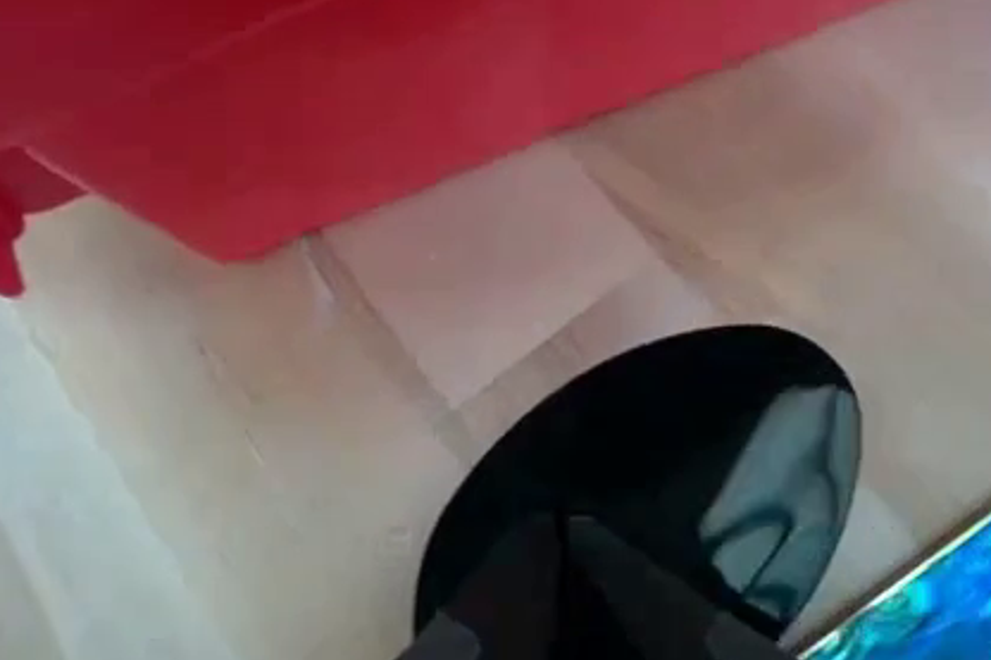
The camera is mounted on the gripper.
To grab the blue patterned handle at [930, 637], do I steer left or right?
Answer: Right.
